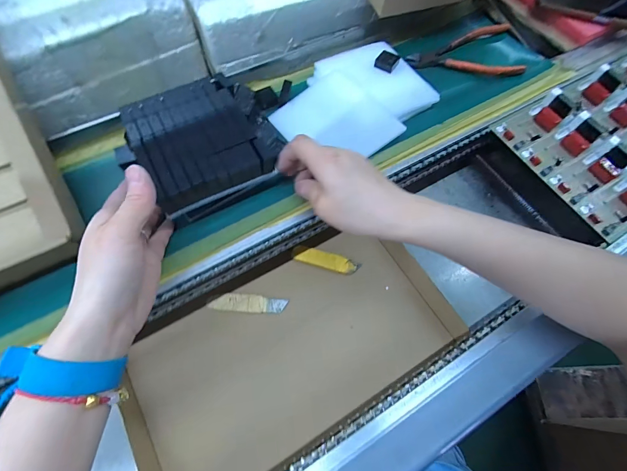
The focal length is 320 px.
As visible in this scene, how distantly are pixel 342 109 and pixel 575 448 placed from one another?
3.092ft

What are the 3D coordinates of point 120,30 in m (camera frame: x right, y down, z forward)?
(-0.227, -0.241, 0.372)

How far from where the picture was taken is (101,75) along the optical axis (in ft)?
1.306

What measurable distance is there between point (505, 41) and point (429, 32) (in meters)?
0.113

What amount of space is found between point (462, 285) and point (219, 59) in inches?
17.81

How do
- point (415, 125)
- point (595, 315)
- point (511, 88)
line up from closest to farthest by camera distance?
point (595, 315) → point (415, 125) → point (511, 88)

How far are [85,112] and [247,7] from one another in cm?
25.3

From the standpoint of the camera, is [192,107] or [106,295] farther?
[192,107]

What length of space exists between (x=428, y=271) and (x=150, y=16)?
48.3cm

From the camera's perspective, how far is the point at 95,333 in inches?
7.85

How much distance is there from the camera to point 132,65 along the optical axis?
1.354 ft

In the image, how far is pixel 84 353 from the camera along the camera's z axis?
0.194 metres

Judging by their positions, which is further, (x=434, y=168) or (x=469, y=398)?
(x=434, y=168)

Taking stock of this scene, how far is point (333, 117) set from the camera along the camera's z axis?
370 millimetres

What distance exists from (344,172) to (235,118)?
0.132m

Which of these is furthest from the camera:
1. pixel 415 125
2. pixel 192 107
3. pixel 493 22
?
pixel 493 22

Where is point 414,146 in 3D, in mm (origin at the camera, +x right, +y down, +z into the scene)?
(121, -106, 378)

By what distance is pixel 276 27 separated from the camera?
1.406 feet

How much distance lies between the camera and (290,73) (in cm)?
42.7

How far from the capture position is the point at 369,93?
38.1 cm

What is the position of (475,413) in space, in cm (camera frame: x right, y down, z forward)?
(13.3, 14.6, 26.0)

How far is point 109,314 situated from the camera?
20.6cm

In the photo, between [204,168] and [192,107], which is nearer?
[204,168]
